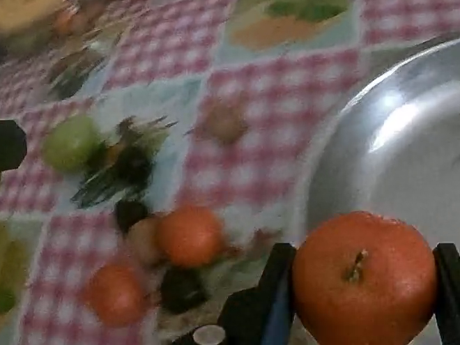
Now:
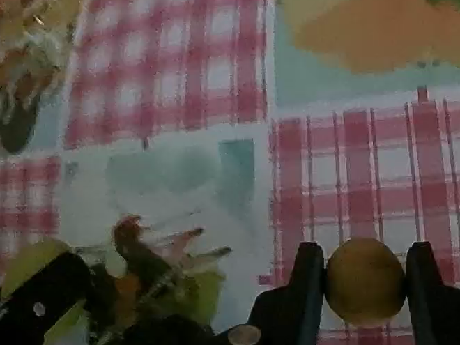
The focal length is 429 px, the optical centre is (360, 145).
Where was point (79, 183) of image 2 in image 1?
[105, 106]
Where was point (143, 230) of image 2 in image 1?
[134, 122]
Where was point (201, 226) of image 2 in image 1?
[164, 116]
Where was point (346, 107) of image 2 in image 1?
[246, 64]
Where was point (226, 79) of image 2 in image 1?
[194, 56]
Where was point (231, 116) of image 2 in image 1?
[193, 70]
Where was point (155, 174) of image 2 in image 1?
[149, 97]
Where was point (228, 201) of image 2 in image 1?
[182, 103]
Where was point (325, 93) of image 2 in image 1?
[239, 58]
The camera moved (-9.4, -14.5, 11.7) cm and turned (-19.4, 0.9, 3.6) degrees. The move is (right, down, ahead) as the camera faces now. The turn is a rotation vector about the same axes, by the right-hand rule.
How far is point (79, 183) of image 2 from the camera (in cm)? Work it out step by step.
In image 1: (105, 106)
Lens distortion: too large to triangulate
Depth ~ 17.9 cm
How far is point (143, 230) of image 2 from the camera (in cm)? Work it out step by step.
In image 1: (134, 122)
Lens distortion: too large to triangulate
Depth ~ 16.6 cm
